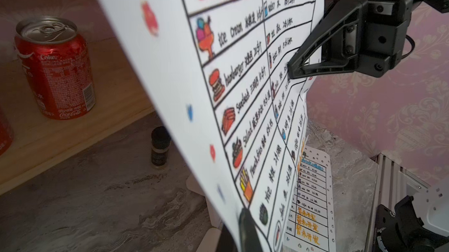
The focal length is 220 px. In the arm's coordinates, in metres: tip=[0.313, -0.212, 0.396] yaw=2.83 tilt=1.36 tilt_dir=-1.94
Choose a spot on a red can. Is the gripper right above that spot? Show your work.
Red can: at (50, 46)
Spot straight below the gripper: below the picture
Gap right in the picture ≈ -0.188 m
Gap up in the picture ≈ 0.164 m
Picture right, in the arm's axes = (cos(yaw), sin(yaw)) = (cos(2.83), sin(2.83)) = (-0.952, 0.307)
Picture up, in the arm's axes = (-sin(yaw), cos(yaw)) = (-0.307, -0.952)
Move = gap right · picture right + gap up · picture up = -0.188 · (-0.952, 0.307) + 0.164 · (-0.307, -0.952) = (0.129, -0.214) m
New position = tip + move = (0.313, -0.212) + (0.129, -0.214) = (0.442, -0.426) m
Distance to move = √(0.129² + (-0.214)²) = 0.250 m
Lined up (within 0.02 m)? 0.250 ≥ 0.02, so no
